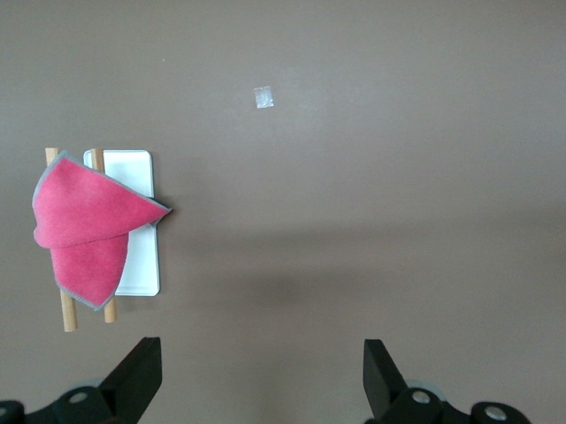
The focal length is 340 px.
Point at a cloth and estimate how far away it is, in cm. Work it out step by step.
Location: (87, 212)
Edges: (56, 282), (113, 179)
Apparent size = √((113 − 56)² + (282 − 179)²) = 118 px
Actual size ≈ 15.0 cm
Distance = focal length × actual size ÷ apparent size = 340 × 15.0 ÷ 118 = 43.2 cm
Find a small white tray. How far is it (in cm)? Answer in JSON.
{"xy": [128, 167], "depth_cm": 54.0}
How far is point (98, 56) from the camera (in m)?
0.516
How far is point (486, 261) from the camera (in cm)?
55.3
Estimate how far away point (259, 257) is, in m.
0.562
